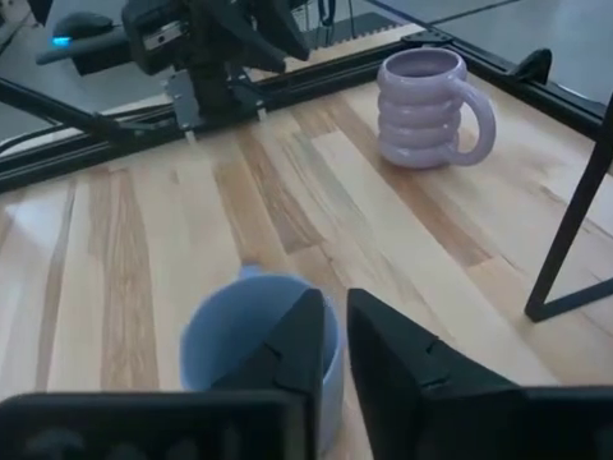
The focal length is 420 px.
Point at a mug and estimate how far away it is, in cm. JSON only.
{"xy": [427, 90], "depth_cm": 38.8}
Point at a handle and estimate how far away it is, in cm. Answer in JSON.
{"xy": [464, 159], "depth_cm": 41.2}
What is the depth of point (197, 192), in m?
0.496
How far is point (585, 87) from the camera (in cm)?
216.9
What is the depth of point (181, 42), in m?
0.348
